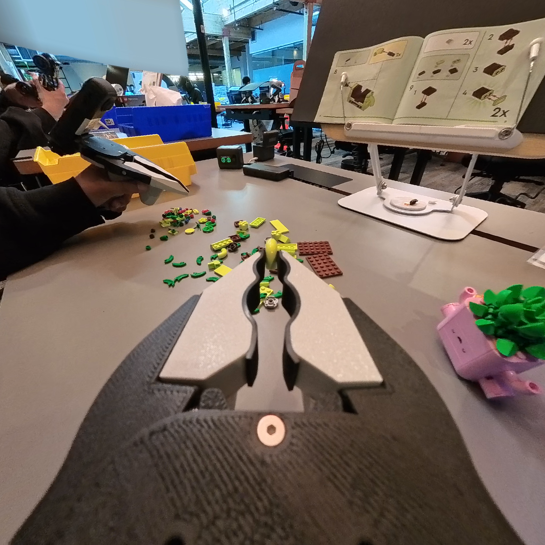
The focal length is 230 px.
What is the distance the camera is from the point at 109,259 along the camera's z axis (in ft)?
1.099

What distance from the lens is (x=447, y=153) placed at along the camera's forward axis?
3256mm

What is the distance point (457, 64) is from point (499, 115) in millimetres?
84

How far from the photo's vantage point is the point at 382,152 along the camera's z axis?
2031 millimetres

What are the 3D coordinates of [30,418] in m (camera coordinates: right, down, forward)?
(-0.177, 0.107, 0.167)

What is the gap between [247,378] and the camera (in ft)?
0.243

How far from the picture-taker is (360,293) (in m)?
0.261

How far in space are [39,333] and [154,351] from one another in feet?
0.841

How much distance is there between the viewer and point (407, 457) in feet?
0.151

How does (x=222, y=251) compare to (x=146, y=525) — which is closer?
(x=146, y=525)

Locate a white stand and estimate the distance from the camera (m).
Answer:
[412, 212], 0.410 m

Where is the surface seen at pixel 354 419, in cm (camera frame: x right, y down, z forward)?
(1.8, 3.3, 5.2)

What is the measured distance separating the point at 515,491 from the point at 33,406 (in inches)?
12.73

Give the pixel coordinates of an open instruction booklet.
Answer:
(427,76)

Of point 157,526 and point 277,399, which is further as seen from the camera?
point 277,399

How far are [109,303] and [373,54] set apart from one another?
500mm

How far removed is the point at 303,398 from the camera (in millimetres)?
171

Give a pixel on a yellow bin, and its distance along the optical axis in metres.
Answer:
[165,156], 0.532 metres

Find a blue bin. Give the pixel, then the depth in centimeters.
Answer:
(165, 121), 78.4 centimeters

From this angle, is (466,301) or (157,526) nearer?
(157,526)

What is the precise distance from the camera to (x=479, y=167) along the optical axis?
158.6cm
